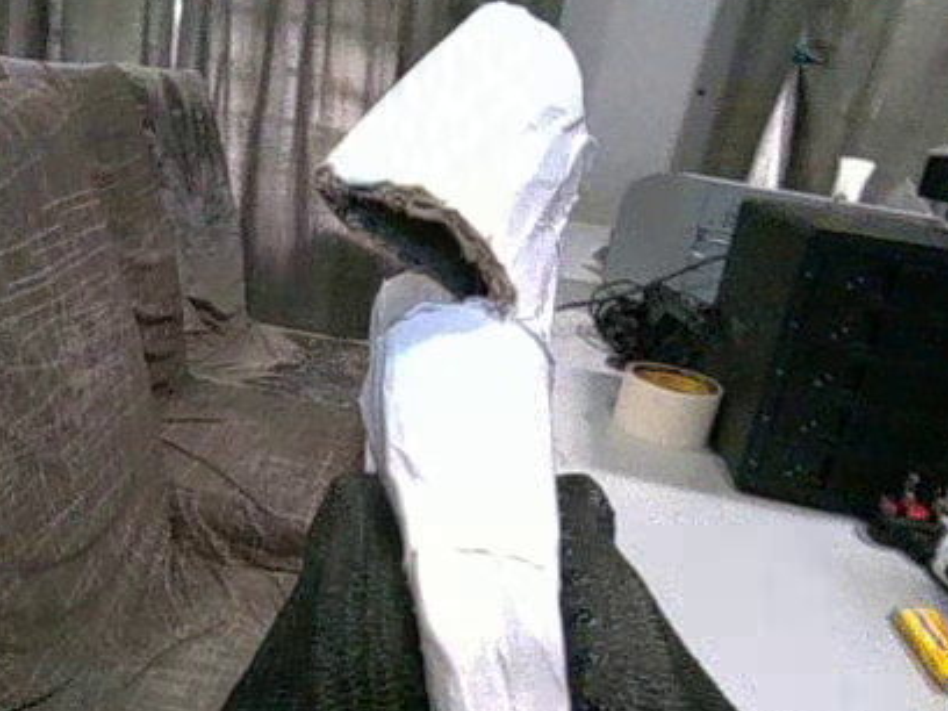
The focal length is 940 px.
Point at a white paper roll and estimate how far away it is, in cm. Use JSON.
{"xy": [668, 405], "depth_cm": 75.4}
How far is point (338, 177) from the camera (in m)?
0.077
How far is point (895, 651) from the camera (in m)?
0.511
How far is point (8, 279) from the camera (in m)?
0.764
